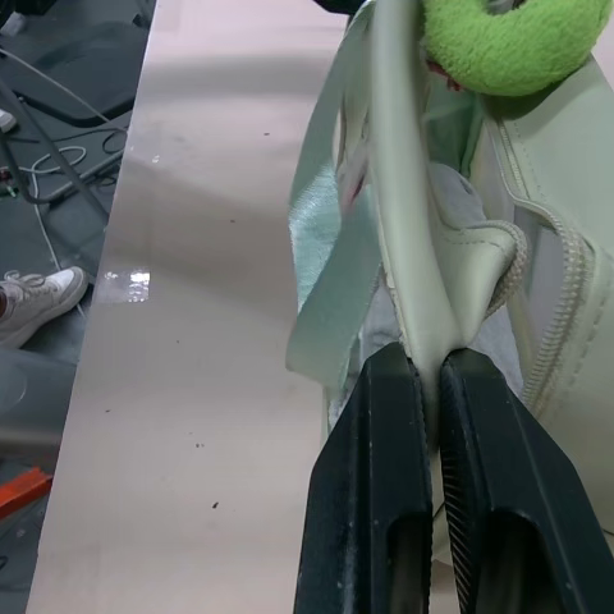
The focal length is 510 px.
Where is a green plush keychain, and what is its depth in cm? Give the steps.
Pixel: (516, 51)
Edge pixels: (427, 47), (591, 47)
Apparent size = 591 - 427 = 164 px
Actual size: about 4.6 cm
Depth = focal length * actual size / apparent size = 510 * 4.6 / 164 = 14.3 cm
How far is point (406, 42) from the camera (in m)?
0.13
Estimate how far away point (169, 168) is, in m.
0.35
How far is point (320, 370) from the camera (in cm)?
15.9
